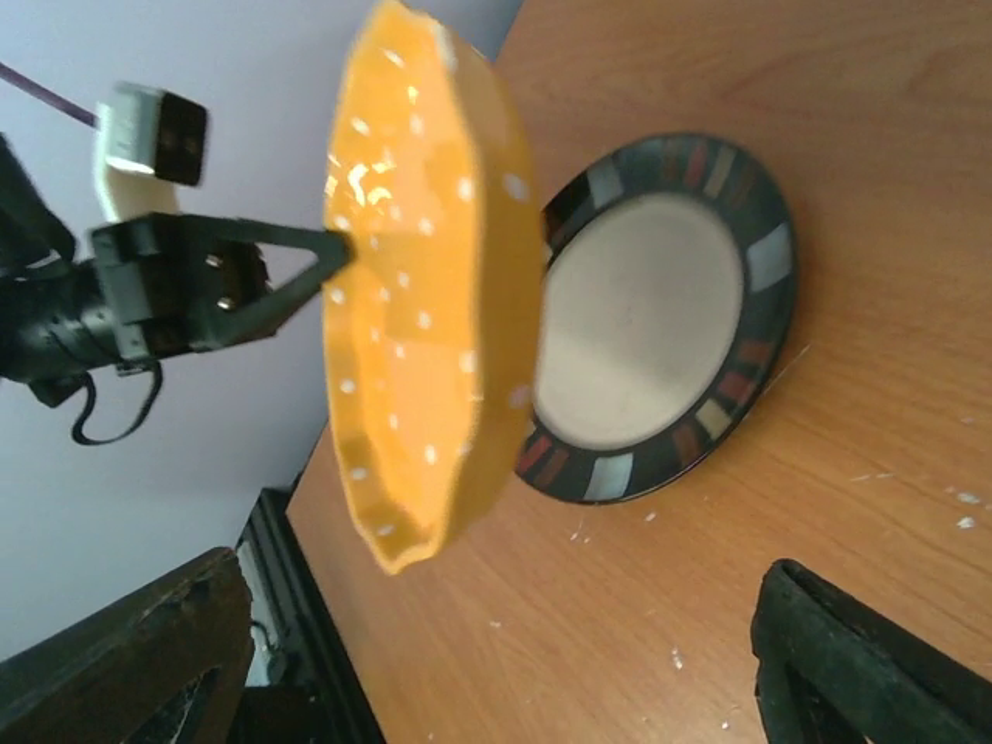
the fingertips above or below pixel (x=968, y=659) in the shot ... above
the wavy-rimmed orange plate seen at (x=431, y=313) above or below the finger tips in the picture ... above
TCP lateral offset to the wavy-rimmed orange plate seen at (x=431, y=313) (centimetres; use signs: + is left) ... 2.7
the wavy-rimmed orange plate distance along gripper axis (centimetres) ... 13.6
